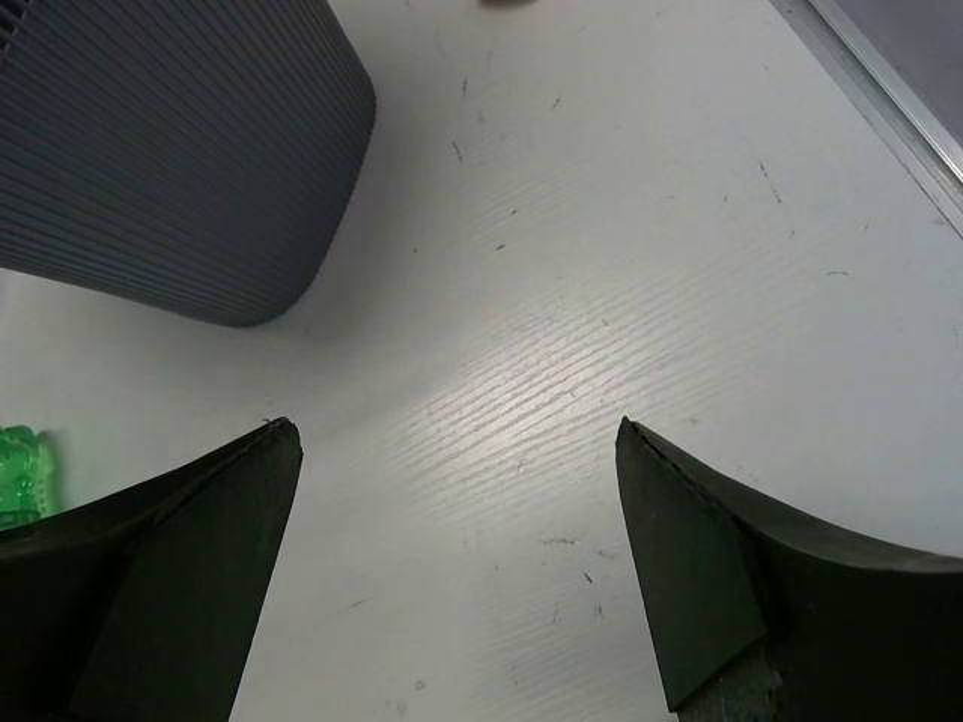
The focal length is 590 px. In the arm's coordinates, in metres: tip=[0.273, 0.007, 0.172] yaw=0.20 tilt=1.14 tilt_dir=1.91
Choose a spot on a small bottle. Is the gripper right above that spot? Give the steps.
Small bottle: pixel (27, 467)
Where the gripper would land: (562, 473)
Gap right in the image ≈ -0.338 m
Gap up in the image ≈ 0.006 m
Image right, in the arm's axes = (cos(yaw), sin(yaw)) = (cos(0.20), sin(0.20)) = (0.980, 0.199)
Image up, in the arm's axes = (-sin(yaw), cos(yaw)) = (-0.199, 0.980)
Move = gap right * image right + gap up * image up = -0.338 * (0.980, 0.199) + 0.006 * (-0.199, 0.980) = (-0.332, -0.061) m
Goal = tip + move = (0.273, 0.007) + (-0.332, -0.061) = (-0.059, -0.054) m
Distance to move = sqrt((-0.332)^2 + (-0.061)^2) = 0.338 m
Lined up (within 0.02 m)? 0.338 >= 0.02, so no
